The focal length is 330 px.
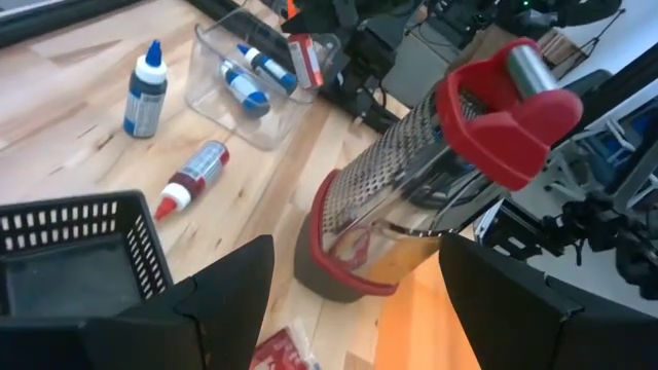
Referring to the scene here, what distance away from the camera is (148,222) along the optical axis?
283mm

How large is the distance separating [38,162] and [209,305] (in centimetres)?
36.5

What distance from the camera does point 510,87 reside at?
0.265 m

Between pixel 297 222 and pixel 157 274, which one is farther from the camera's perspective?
pixel 297 222

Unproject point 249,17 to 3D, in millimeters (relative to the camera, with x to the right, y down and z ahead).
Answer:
(-157, -327, 636)

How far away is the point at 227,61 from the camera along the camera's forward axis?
1.326 ft

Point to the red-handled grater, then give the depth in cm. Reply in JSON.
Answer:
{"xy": [411, 195], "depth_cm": 28.2}

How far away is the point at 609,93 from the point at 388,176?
0.504m

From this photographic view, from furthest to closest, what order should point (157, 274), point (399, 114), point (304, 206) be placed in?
point (399, 114) > point (304, 206) > point (157, 274)

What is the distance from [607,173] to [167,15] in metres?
3.936

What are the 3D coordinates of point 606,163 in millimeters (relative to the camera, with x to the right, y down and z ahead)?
(2712, -238, 3246)

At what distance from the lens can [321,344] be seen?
361 mm

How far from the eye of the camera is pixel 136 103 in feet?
1.155

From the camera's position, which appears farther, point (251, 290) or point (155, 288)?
point (155, 288)

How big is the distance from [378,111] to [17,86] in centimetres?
56.7

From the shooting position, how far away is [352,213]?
1.065ft

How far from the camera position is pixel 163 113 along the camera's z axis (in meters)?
0.430

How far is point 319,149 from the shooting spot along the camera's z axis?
1.847ft
